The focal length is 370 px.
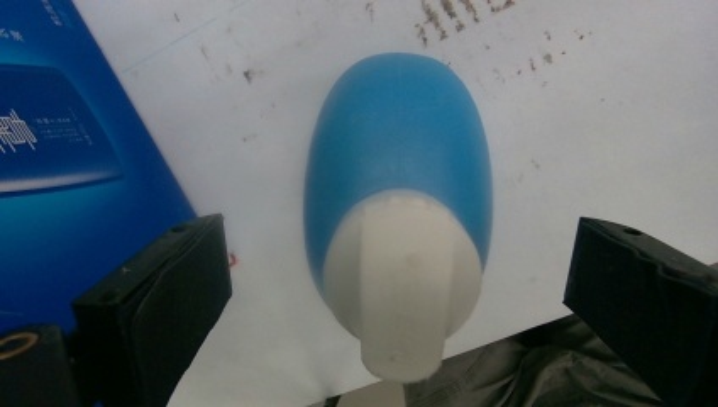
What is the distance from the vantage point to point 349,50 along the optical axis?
0.783 feet

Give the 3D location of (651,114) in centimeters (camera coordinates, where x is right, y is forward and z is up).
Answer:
(19.2, 23.9, 5.9)

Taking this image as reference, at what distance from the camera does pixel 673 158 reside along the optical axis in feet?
0.807

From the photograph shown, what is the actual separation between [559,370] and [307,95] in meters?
0.420

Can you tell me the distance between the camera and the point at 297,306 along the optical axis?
291 mm

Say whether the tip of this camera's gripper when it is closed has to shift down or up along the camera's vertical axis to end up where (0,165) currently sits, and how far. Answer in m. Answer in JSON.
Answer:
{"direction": "up", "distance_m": 0.024}

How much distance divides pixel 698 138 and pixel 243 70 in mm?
306

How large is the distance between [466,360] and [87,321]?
1.469 feet

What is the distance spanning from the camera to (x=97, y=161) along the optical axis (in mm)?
204

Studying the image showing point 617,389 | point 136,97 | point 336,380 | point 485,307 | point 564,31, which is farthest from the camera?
point 617,389

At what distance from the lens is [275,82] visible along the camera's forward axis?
0.809 feet

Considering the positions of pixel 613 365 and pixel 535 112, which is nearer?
pixel 535 112

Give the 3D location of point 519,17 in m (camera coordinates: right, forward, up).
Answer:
(0.100, 0.229, 0.116)

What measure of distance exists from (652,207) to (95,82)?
38.0 cm

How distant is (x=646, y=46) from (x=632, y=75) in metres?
0.018

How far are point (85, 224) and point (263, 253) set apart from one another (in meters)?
0.120

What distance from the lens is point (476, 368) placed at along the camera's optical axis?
1.424 ft

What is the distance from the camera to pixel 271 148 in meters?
0.258

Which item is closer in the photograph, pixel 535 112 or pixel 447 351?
pixel 535 112

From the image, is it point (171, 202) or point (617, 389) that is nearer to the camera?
point (171, 202)

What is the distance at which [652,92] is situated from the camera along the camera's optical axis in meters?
0.236

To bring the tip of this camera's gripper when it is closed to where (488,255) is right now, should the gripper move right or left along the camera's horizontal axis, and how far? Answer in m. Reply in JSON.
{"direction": "right", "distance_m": 0.085}

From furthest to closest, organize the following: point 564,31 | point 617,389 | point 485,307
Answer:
point 617,389 > point 485,307 > point 564,31

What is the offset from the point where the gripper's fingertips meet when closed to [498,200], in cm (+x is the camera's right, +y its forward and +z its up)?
(8.9, 14.6, 1.0)

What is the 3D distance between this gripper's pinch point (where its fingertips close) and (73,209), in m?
0.164

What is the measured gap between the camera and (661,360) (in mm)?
69

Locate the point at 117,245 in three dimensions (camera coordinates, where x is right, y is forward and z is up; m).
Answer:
(-0.130, 0.197, -0.022)
